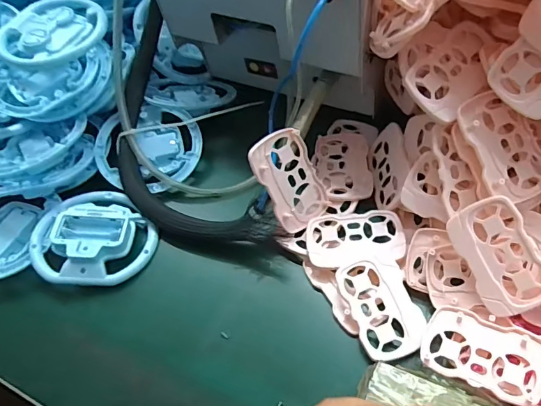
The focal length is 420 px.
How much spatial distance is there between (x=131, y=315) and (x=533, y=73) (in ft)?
1.238

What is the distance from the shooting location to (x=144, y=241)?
0.425 metres

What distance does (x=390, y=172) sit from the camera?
0.399m

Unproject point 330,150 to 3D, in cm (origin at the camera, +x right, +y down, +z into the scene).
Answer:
(6.6, -5.5, 44.8)

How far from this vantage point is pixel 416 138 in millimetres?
381

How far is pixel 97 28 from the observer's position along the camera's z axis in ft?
1.574

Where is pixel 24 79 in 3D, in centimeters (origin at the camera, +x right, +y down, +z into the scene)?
(-23.9, -12.2, 48.2)

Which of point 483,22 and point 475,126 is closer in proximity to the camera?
point 475,126

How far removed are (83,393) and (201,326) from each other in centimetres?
9.8

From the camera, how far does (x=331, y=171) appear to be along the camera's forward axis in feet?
1.403

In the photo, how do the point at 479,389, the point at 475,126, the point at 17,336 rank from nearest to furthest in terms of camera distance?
the point at 479,389 < the point at 475,126 < the point at 17,336

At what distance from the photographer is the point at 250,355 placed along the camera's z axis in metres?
0.338

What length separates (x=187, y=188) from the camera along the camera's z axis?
1.535 ft

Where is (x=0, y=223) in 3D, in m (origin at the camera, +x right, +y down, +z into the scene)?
(-0.257, 0.023, 0.465)

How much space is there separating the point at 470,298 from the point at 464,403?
3.25 inches

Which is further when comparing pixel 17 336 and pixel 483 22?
pixel 17 336

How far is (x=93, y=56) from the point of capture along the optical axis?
471 millimetres

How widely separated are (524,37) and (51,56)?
0.430 meters

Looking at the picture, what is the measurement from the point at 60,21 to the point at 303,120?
0.284m

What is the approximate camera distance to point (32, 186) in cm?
44.9

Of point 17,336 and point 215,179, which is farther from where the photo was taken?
point 215,179

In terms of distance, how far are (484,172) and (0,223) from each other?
1.491ft

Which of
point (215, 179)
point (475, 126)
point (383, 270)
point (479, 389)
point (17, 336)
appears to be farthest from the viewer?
point (215, 179)
